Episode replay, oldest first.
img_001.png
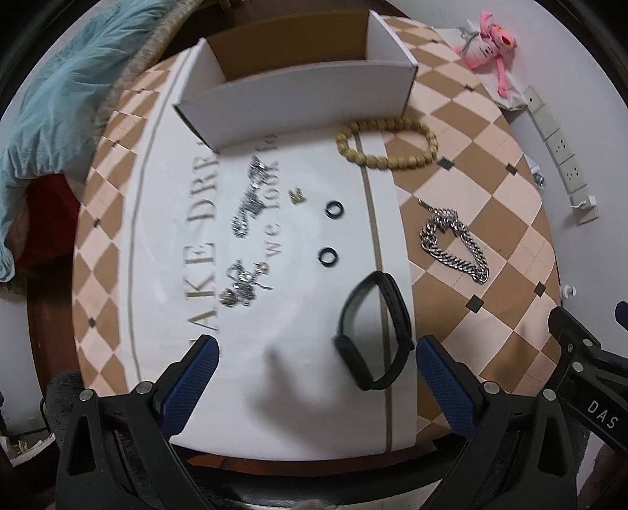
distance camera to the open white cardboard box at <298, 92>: 141 millimeters
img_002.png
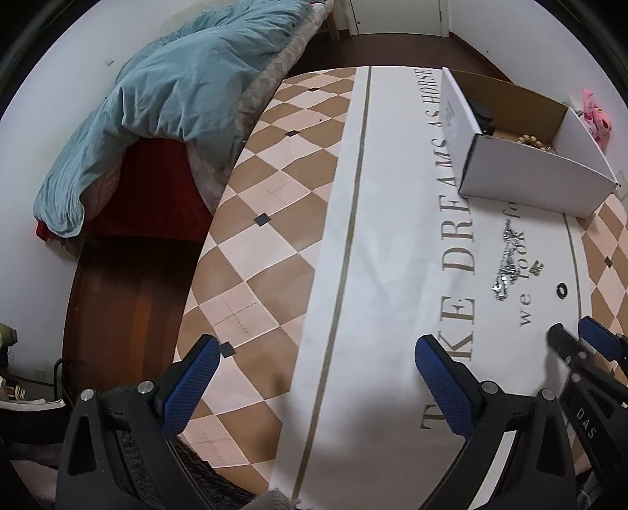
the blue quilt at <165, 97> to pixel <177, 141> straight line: 82 millimeters
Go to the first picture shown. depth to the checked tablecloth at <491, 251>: 160 millimeters
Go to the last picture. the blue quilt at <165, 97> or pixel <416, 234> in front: Pixel <416, 234>
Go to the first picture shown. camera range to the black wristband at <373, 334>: 160 millimeters
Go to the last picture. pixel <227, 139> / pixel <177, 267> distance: 659 millimeters
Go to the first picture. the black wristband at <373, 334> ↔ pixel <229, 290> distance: 109 millimeters
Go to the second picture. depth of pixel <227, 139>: 301 millimeters
